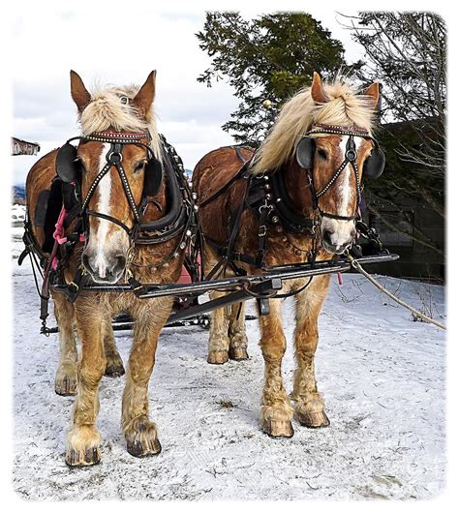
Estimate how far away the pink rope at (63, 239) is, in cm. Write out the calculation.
Edges: (62, 205), (55, 269)
True size ~ 38.1 cm
Size in the image = sqrt((62 - 55)**2 + (269 - 205)**2) = 64 px
Focal length ~ 490 px
Distance = focal length * true size / size in the image = 490 * 38.1 / 64 = 291.7 cm
